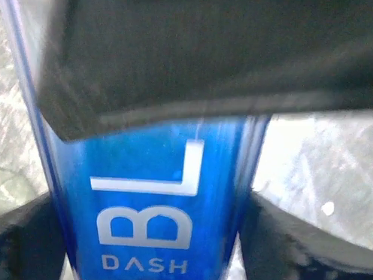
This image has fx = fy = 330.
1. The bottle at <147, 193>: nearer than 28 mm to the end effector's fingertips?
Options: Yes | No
No
